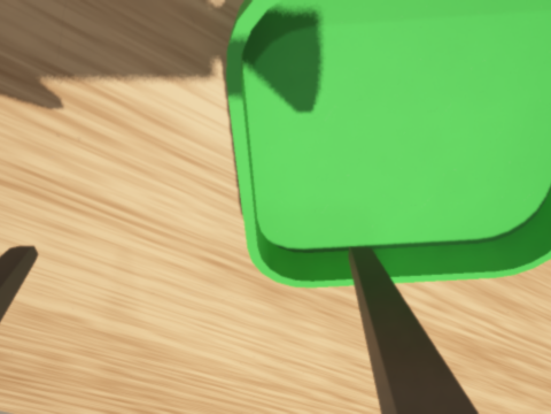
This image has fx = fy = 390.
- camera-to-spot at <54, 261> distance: 0.222 m.
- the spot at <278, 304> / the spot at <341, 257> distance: 0.060 m.
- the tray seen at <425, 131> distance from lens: 0.177 m.
